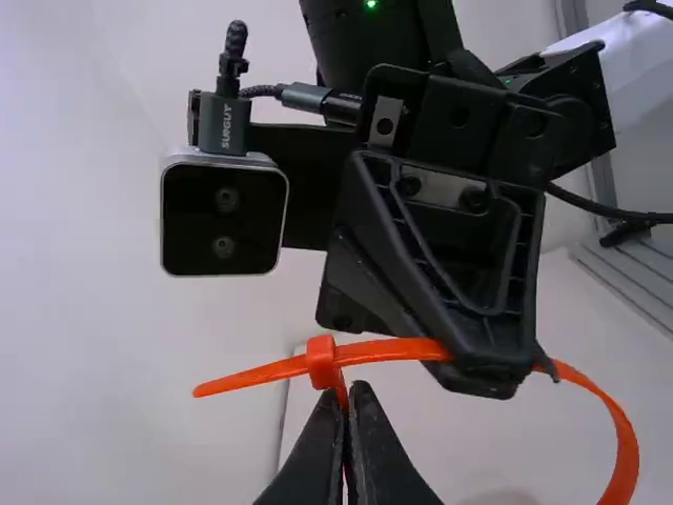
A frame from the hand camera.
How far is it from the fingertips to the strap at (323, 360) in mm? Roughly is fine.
24
